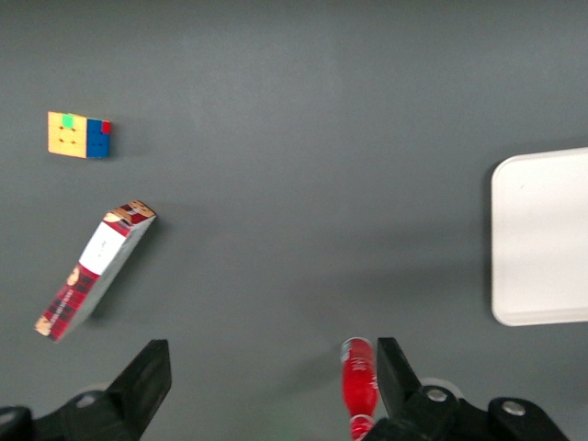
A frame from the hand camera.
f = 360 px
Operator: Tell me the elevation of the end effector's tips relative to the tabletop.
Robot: 40.4 cm
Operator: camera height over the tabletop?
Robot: 55.1 cm
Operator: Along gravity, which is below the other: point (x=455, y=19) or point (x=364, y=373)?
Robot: point (x=455, y=19)
